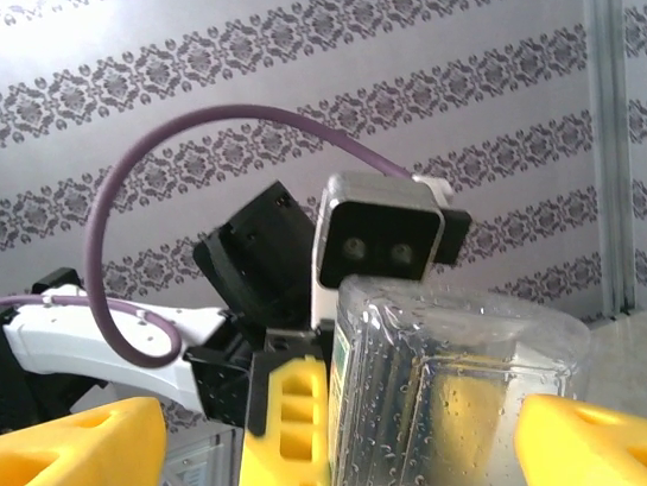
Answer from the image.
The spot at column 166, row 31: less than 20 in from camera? No.
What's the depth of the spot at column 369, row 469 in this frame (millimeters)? 125
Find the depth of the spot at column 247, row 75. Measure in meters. 0.663
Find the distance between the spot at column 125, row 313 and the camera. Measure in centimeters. 35.9
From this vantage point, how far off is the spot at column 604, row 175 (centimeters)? 78.4
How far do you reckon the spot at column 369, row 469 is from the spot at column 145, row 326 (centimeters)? 26.0
